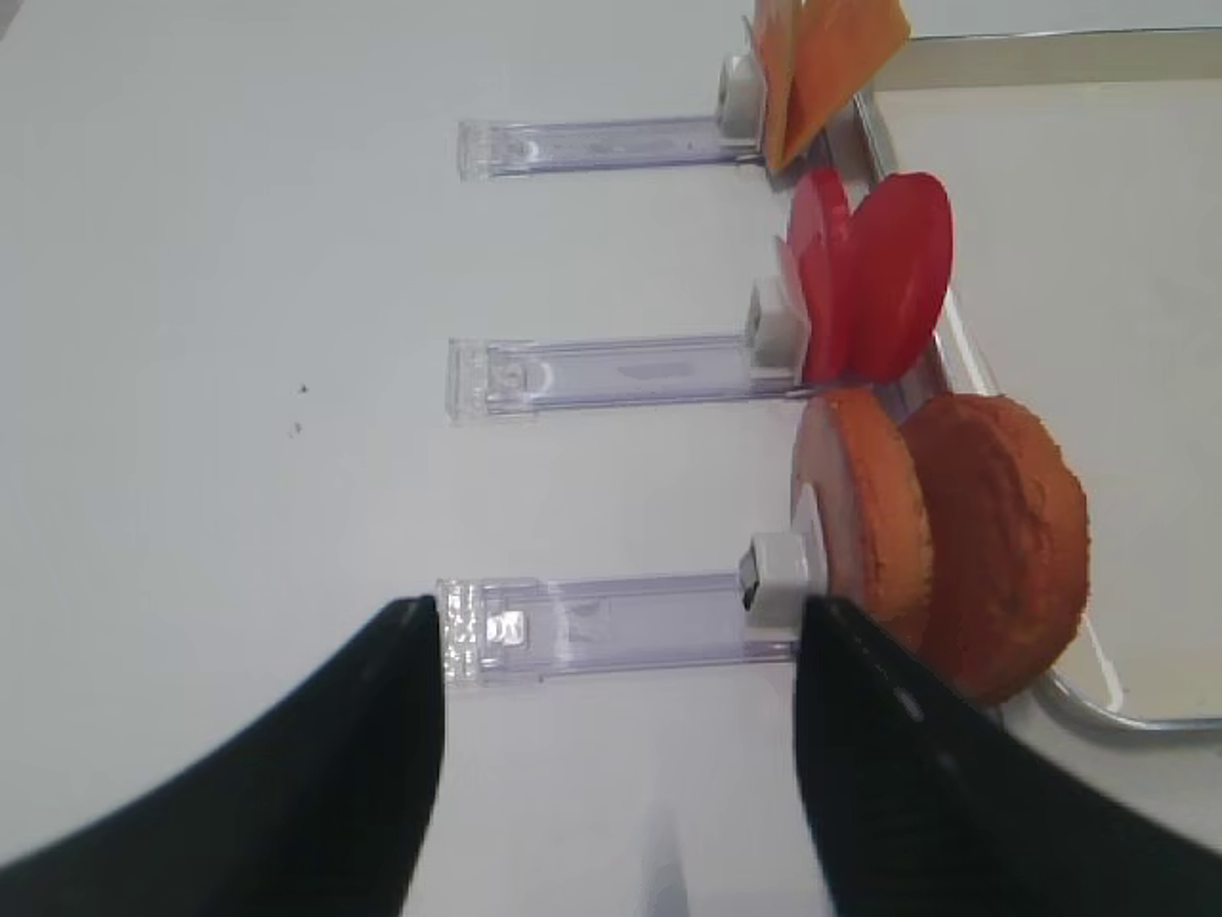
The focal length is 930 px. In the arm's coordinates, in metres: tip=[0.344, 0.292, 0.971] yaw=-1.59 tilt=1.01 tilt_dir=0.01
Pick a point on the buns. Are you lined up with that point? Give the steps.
Buns: pixel (957, 535)
Going straight down, the gripper lands at: (648, 903)
Gap right in the picture ≈ 0.095 m
Gap up in the picture ≈ 0.087 m
Picture right, in the arm's axes = (cos(yaw), sin(yaw)) = (cos(-1.59), sin(-1.59)) = (-0.019, -1.000)
Picture up, in the arm's axes = (-sin(yaw), cos(yaw)) = (1.000, -0.019)
Move = gap right × picture right + gap up × picture up = 0.095 × (-0.019, -1.000) + 0.087 × (1.000, -0.019) = (0.085, -0.097) m
New position = tip + move = (0.344, 0.292) + (0.085, -0.097) = (0.429, 0.195) m
Distance to move = √(0.085² + (-0.097)²) = 0.129 m
Lined up (within 0.02 m)? 0.129 ≥ 0.02, so no
